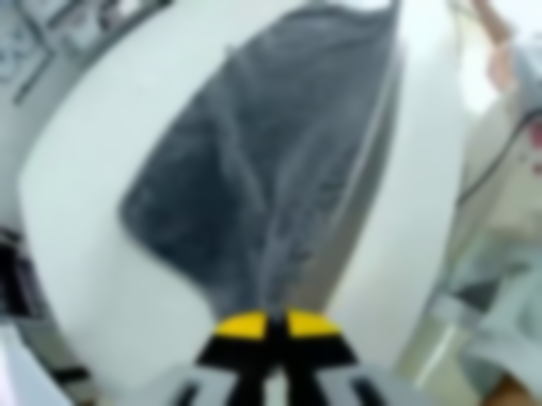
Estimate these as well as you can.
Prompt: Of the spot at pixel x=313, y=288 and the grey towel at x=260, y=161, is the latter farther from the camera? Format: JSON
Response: {"result": true}

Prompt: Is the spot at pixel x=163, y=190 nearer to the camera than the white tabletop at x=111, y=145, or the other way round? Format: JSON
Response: {"result": "spot at pixel x=163, y=190"}

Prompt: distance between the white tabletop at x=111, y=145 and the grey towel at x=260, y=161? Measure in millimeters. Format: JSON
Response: {"result_mm": 316}

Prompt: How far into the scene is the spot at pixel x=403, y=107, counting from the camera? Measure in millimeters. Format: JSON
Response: {"result_mm": 270}

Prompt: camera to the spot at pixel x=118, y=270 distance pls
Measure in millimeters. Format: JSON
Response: {"result_mm": 248}

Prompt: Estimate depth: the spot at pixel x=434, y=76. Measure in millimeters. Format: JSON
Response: {"result_mm": 290}

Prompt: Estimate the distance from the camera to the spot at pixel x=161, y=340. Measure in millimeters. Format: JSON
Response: {"result_mm": 208}

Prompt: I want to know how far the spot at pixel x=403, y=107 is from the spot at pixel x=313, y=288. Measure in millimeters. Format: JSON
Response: {"result_mm": 284}

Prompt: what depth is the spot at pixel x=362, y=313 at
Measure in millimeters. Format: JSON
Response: {"result_mm": 191}

